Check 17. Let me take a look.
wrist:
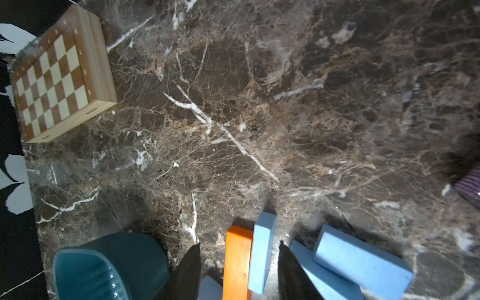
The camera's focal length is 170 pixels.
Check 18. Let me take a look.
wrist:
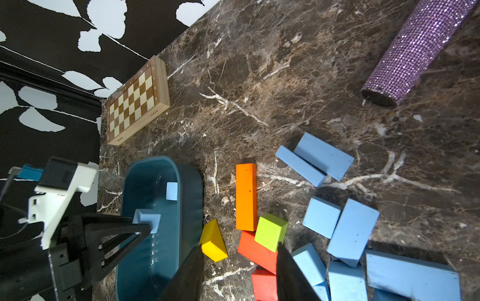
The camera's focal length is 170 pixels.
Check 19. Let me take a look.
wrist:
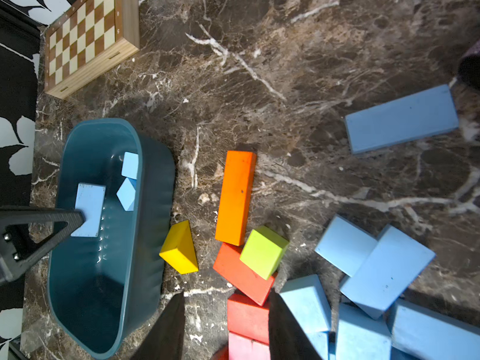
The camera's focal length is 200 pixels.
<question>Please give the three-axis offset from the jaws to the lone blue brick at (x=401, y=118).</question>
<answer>right by 12.8 cm, up by 6.3 cm and forward by 9.1 cm</answer>
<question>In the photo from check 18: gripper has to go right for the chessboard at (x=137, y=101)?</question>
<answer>nope</answer>
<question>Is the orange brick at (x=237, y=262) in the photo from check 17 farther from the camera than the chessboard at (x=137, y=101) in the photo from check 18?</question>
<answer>nope</answer>
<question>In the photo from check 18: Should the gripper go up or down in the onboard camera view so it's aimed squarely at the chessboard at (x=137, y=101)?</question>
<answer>up</answer>
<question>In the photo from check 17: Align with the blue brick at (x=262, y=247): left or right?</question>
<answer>right</answer>
